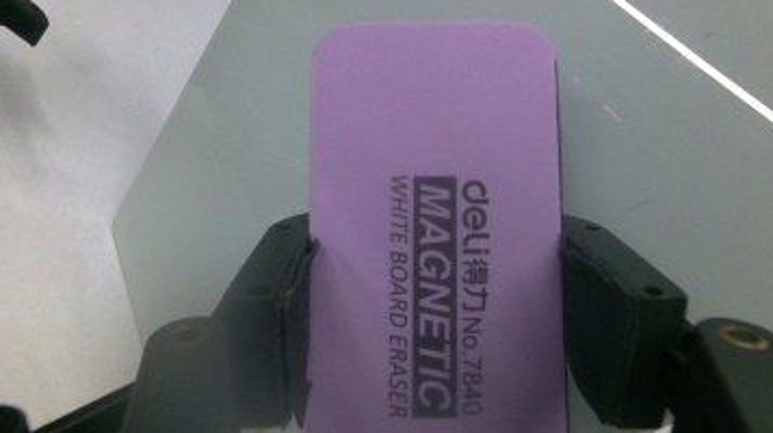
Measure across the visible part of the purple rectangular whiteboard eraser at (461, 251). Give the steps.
Real span: about 4.6 cm
Edge pixels: (319, 251), (557, 251)
Apparent span = 557 - 319 = 238 px
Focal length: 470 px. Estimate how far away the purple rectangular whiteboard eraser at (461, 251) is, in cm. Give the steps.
Depth = focal length * real span / apparent span = 470 * 4.6 / 238 = 9.1 cm
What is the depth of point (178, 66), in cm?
38.9
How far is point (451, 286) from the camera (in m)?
0.089
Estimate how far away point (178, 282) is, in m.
0.223
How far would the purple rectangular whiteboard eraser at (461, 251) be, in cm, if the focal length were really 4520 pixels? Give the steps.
Depth = focal length * real span / apparent span = 4520 * 4.6 / 238 = 87.4 cm
